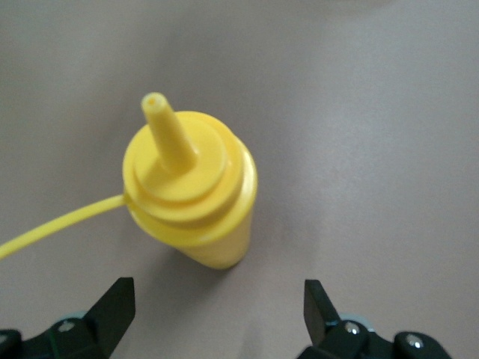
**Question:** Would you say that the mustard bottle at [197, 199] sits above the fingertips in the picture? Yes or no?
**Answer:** Yes.

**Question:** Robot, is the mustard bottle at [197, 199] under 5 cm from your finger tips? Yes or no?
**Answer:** No.

